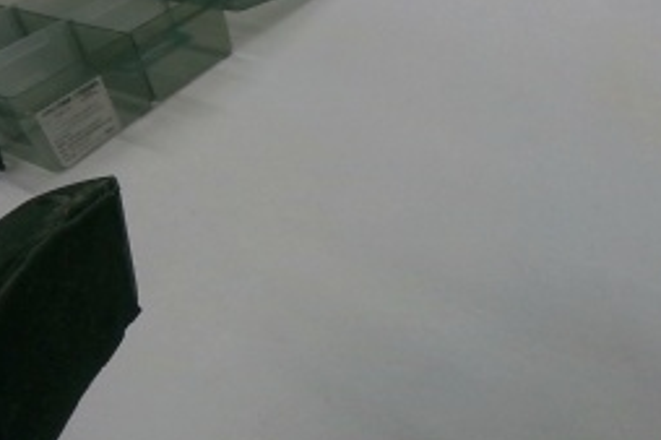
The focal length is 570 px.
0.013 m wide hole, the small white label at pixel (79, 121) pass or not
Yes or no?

No

